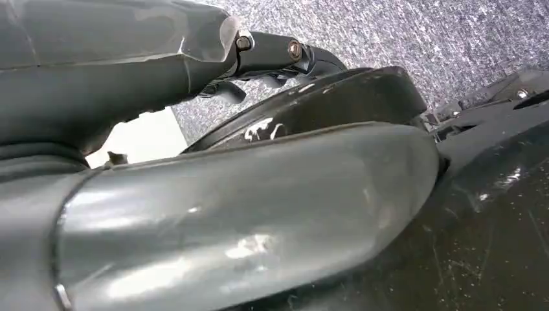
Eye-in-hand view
Input: camera to point (484, 65) distance pls
Report lengths in metres. Reply in plain English.
Output: Close to 0.576 metres.
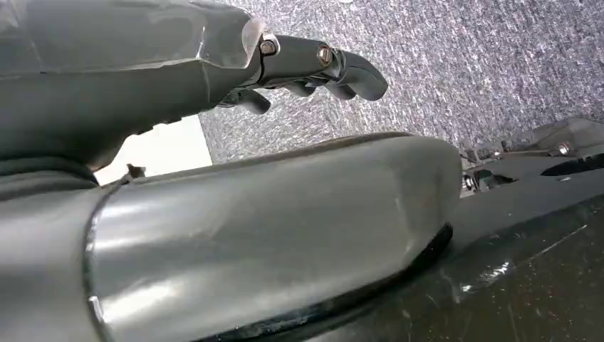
Input: camera to point (506, 100) distance pls
Report lengths in metres. Reply in plain English.
Output: Close to 0.619 metres.
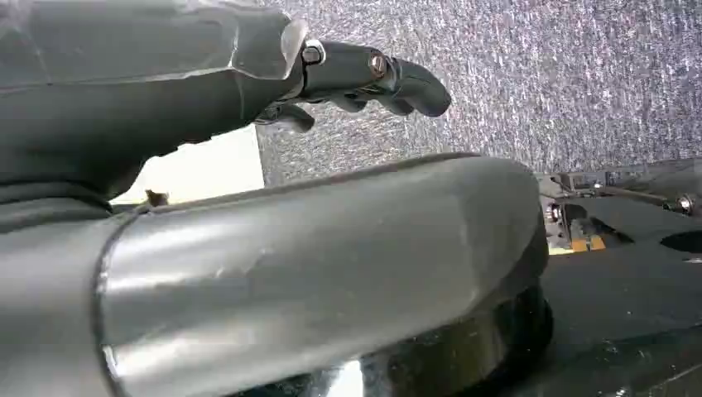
Input: camera to point (657, 159) distance pls
Report lengths in metres. Reply in plain English.
Output: Close to 0.559 metres.
